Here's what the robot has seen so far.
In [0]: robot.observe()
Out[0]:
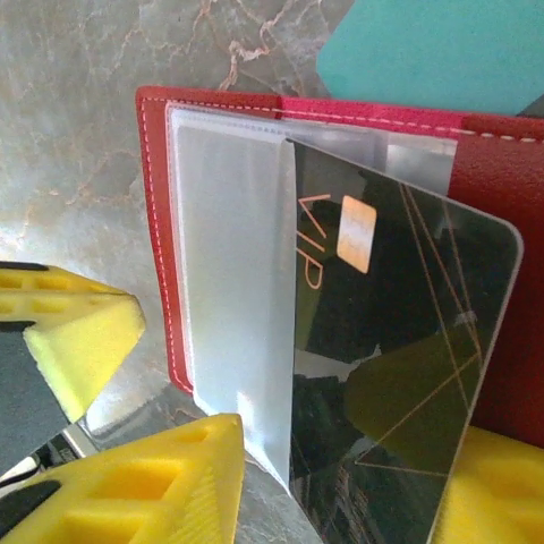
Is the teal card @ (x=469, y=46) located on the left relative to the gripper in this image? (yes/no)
No.
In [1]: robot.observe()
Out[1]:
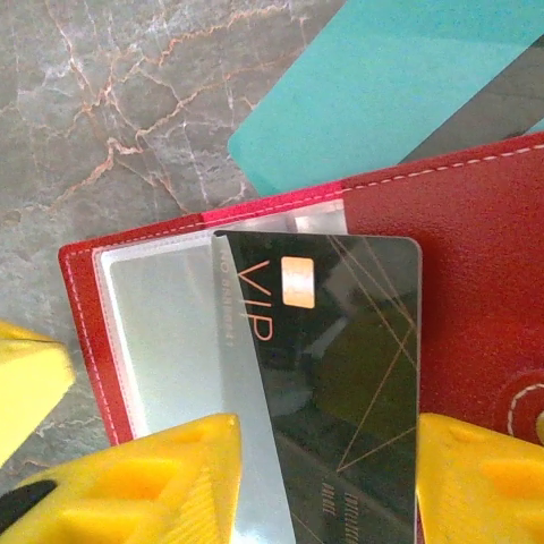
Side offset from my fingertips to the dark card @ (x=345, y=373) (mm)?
Right by 4mm.
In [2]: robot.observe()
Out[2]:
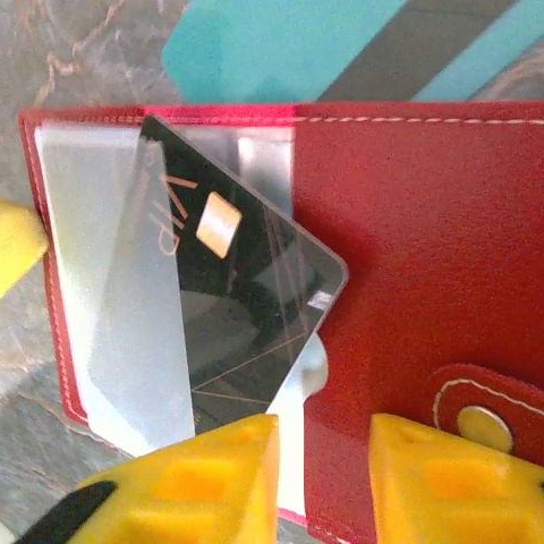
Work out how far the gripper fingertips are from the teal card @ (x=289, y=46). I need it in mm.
78mm.
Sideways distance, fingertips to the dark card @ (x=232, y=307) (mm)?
Left by 19mm.
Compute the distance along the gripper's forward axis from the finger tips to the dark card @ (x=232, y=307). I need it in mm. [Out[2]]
9mm.
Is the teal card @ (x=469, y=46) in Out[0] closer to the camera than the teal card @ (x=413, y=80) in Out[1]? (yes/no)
Yes.
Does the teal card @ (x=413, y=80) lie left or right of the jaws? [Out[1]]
Right.
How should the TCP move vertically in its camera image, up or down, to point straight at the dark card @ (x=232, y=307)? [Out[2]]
Up.
